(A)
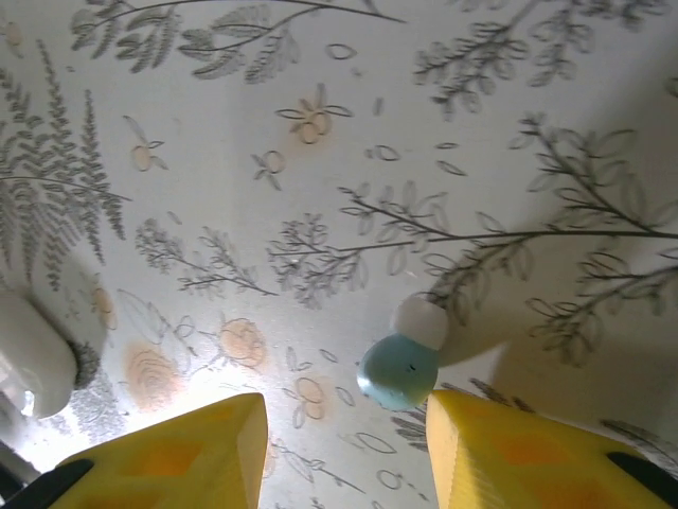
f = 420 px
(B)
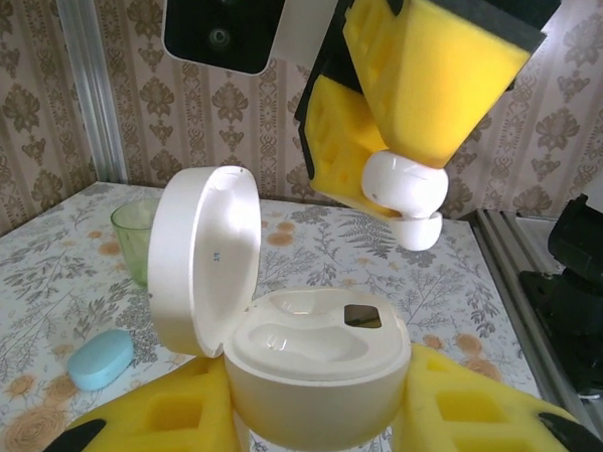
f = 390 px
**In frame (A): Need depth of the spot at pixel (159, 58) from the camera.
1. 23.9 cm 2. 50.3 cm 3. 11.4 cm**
3. 11.4 cm

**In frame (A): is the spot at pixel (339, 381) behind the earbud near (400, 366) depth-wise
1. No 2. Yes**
2. Yes

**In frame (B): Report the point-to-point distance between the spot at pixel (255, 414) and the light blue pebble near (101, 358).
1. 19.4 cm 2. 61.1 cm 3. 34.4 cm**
3. 34.4 cm

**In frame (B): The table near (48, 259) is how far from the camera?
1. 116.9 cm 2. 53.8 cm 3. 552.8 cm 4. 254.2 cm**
2. 53.8 cm

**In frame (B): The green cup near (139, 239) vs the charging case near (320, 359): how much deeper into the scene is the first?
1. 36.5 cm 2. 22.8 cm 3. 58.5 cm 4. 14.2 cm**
1. 36.5 cm

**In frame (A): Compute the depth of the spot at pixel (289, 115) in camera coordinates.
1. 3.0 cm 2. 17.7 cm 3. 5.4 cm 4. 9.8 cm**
4. 9.8 cm

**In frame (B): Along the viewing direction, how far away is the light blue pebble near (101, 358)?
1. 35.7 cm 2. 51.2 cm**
1. 35.7 cm

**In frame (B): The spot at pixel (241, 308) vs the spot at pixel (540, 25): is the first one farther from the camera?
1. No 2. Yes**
1. No

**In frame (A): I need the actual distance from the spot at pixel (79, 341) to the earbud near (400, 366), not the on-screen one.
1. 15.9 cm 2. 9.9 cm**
1. 15.9 cm

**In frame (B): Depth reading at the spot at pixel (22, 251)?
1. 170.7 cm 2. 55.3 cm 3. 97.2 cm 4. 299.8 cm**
2. 55.3 cm

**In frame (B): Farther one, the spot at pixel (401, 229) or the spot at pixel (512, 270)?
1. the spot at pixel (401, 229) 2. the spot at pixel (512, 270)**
2. the spot at pixel (512, 270)

